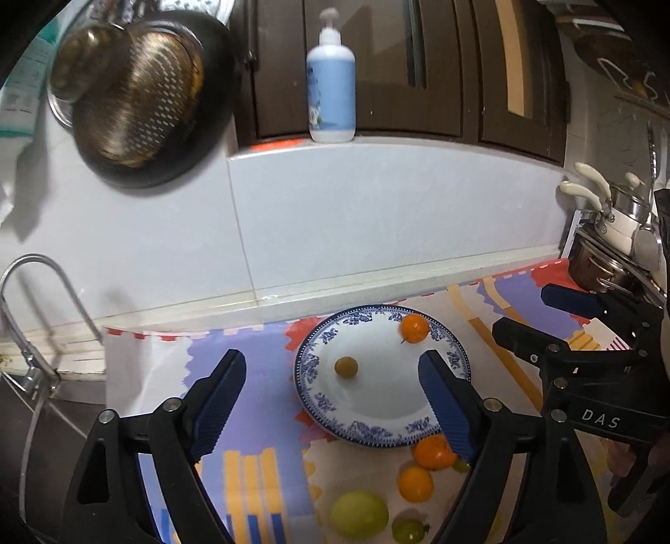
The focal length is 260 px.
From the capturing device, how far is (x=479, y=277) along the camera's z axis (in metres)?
0.43

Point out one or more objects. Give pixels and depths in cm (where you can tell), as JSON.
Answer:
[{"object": "green fruit", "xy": [460, 465]}, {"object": "orange", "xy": [433, 451], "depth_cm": 18.2}]

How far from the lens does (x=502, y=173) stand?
335 millimetres

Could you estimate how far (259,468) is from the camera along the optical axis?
205 mm

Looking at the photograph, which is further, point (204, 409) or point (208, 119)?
point (208, 119)

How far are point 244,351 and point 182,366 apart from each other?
3.92 inches

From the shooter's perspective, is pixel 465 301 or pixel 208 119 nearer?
pixel 208 119

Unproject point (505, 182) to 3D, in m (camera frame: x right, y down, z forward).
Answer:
(0.300, -0.177, 0.345)

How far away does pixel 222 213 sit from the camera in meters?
0.29

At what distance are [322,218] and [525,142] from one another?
1.588 feet

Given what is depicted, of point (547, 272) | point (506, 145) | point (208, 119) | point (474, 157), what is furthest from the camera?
point (547, 272)

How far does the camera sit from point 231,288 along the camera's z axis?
35.0 cm

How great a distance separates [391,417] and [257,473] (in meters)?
0.15

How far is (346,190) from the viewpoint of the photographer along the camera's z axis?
30.8 centimetres

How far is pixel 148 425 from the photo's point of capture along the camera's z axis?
5.6cm

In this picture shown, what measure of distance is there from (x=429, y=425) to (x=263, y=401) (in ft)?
0.62

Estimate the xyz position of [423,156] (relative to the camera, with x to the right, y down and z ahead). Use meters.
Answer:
(0.124, -0.172, 0.300)

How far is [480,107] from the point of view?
326 millimetres
